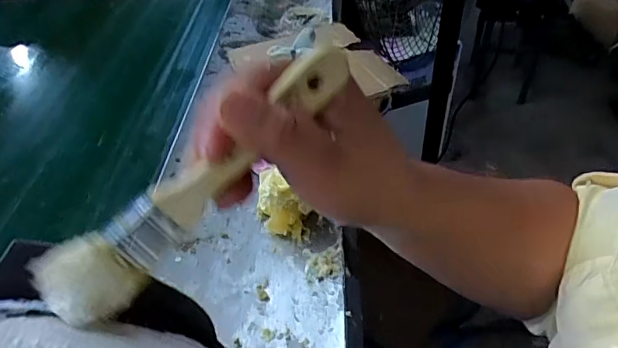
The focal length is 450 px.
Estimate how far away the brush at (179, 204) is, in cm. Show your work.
Edges: (48, 305), (350, 73)
Real size parallel to the image plane ≈ 16.4 cm
Apparent size = √((350 − 48)² + (305 − 73)²) = 381 px
Depth = focal length × real size ÷ apparent size = 450 × 16.4 ÷ 381 = 19.4 cm
